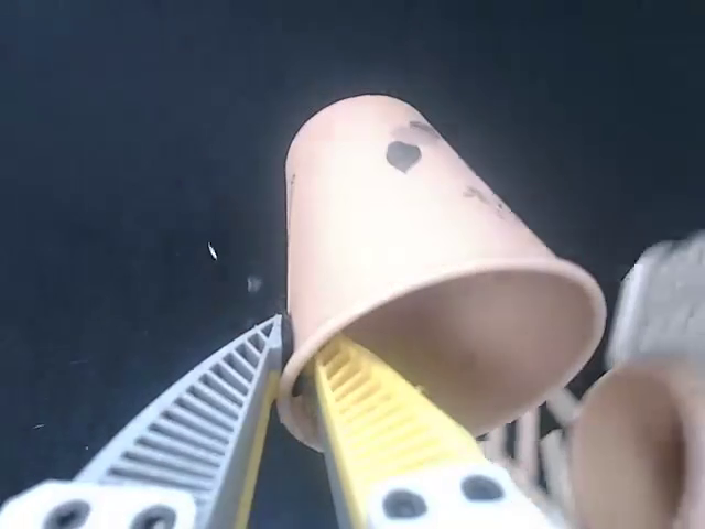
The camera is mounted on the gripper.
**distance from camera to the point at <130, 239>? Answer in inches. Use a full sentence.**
From where the picture was taken, the point at <130, 239> is about 10.8 inches away.

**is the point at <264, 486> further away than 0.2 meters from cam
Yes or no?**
yes

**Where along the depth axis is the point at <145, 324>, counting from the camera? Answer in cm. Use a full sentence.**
From the lens, the point at <145, 324> is about 26.2 centimeters away.

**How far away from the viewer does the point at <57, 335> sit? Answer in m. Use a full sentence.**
Along the camera's viewing axis, the point at <57, 335> is 0.261 meters out.

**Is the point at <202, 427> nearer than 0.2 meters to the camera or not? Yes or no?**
yes

